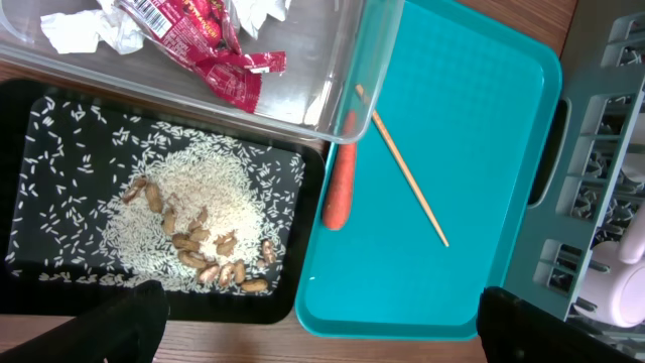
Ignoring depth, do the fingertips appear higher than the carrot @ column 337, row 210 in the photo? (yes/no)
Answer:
No.
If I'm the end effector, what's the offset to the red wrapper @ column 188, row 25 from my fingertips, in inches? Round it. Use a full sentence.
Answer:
I can touch the red wrapper @ column 188, row 25 with my fingertips by moving 4 inches left, 3 inches up and 9 inches forward.
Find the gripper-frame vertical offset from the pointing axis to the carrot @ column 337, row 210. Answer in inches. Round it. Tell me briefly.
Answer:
The gripper should go 4 inches down.
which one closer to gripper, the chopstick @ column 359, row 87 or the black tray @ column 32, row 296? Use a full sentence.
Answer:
When the chopstick @ column 359, row 87 and the black tray @ column 32, row 296 are compared by distance to the fingertips, the closer is the chopstick.
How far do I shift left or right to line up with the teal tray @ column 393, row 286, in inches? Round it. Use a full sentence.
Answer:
With respect to the gripper tips, the lateral displacement of the teal tray @ column 393, row 286 is 4 inches right.
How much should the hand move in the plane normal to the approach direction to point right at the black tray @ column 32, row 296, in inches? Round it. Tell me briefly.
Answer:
Move 10 inches left and 6 inches down.
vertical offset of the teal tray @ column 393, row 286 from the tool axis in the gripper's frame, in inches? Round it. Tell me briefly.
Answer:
Move the gripper 9 inches down.
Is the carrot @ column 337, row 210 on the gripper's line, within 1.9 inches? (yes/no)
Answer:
no
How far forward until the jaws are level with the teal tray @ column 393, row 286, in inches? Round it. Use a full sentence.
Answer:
The teal tray @ column 393, row 286 lies ahead of the gripper tips, along the gripper axis, by 10 inches.
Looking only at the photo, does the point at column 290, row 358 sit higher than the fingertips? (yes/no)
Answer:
No.
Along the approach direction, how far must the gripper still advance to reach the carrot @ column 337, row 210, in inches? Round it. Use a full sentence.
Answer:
Along where the gripper points, the separation between its tips and the carrot @ column 337, row 210 is 9 inches.
